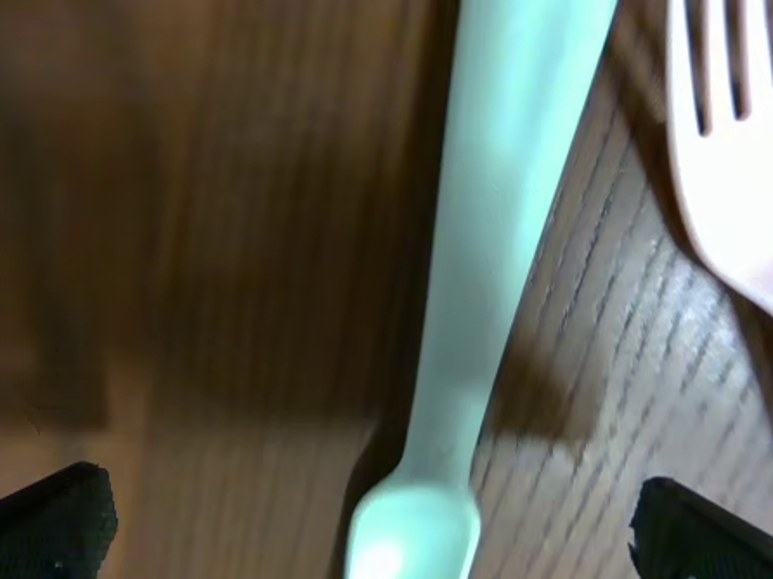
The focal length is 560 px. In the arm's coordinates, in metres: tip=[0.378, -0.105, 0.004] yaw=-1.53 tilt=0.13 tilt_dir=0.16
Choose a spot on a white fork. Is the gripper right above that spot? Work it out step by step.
White fork: at (765, 170)
Spot straight below the gripper: (370, 455)
Error right in the picture ≈ 0.063 m
Error up in the picture ≈ 0.056 m
Picture right, in the arm's axes = (cos(yaw), sin(yaw)) = (cos(-1.53), sin(-1.53)) = (0.041, -0.999)
Picture up, in the arm's axes = (-sin(yaw), cos(yaw)) = (0.999, 0.041)
Move = error right · picture right + error up · picture up = 0.063 · (0.041, -0.999) + 0.056 · (0.999, 0.041) = (0.059, -0.061) m
Goal = tip + move = (0.378, -0.105) + (0.059, -0.061) = (0.437, -0.166) m
Length of the move = √(0.059² + (-0.061)²) = 0.085 m
Lined up (within 0.02 m)? 0.085 ≥ 0.02, so no
